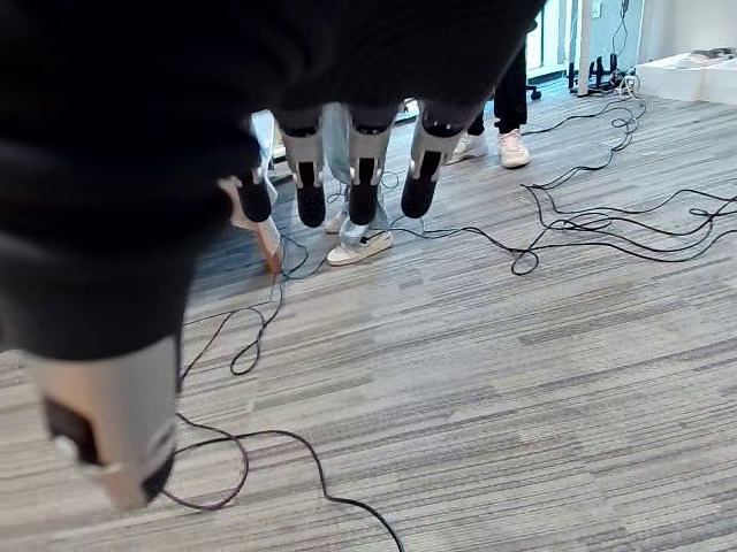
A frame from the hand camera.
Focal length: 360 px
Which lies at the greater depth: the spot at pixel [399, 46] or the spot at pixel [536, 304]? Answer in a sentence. Of the spot at pixel [399, 46] and the spot at pixel [536, 304], the more distant from the viewpoint is the spot at pixel [536, 304].
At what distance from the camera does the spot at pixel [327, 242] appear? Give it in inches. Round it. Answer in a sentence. The scene depth at the spot at pixel [327, 242] is 48 inches.
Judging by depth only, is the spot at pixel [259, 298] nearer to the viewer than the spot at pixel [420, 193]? No.
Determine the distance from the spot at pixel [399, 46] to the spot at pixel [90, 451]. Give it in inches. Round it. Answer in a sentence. As the crow flies, the spot at pixel [399, 46] to the spot at pixel [90, 451] is 3 inches.
